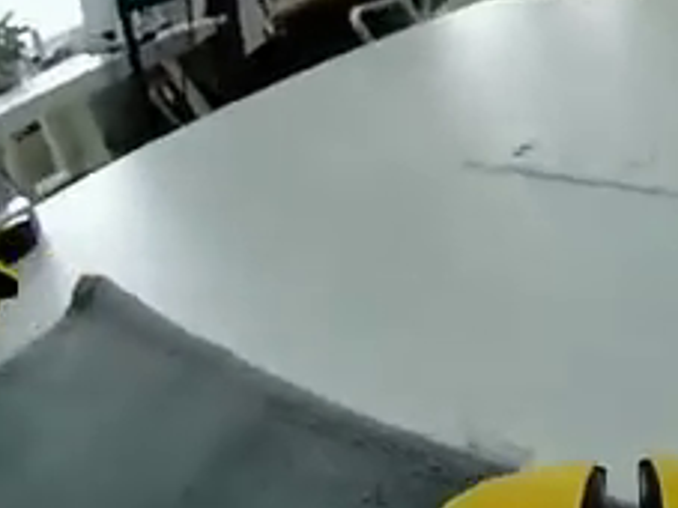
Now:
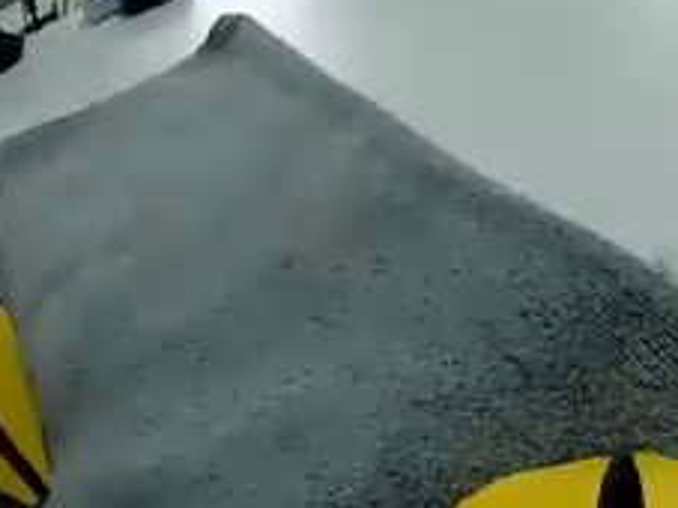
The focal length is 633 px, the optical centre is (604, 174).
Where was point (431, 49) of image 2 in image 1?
[266, 284]
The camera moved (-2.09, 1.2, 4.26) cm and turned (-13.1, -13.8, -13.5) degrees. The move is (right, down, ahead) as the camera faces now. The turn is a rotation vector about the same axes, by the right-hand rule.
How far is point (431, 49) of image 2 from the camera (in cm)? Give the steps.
In image 1: (266, 284)
Lens distortion: too large to triangulate
Estimated depth ≈ 29.5 cm
